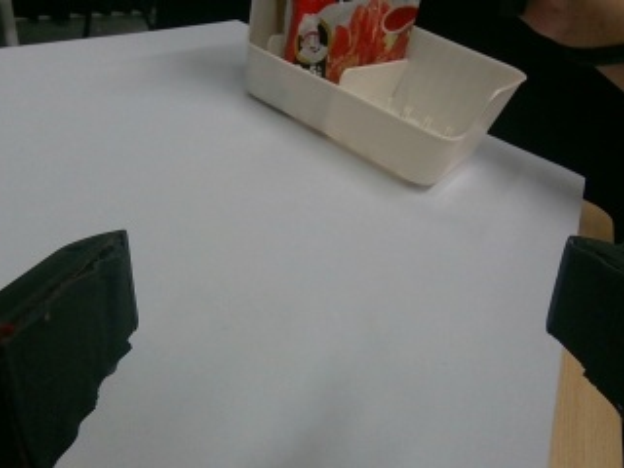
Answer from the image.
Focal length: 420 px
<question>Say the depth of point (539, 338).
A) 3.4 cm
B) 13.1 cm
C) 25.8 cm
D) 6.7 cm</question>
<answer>C) 25.8 cm</answer>
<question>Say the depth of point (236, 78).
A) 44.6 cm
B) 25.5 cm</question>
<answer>A) 44.6 cm</answer>
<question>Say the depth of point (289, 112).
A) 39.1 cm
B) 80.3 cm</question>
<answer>A) 39.1 cm</answer>
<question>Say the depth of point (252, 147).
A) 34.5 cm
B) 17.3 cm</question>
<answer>A) 34.5 cm</answer>
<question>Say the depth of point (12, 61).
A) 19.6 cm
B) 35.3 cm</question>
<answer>B) 35.3 cm</answer>
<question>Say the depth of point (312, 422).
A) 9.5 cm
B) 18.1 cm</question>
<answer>B) 18.1 cm</answer>
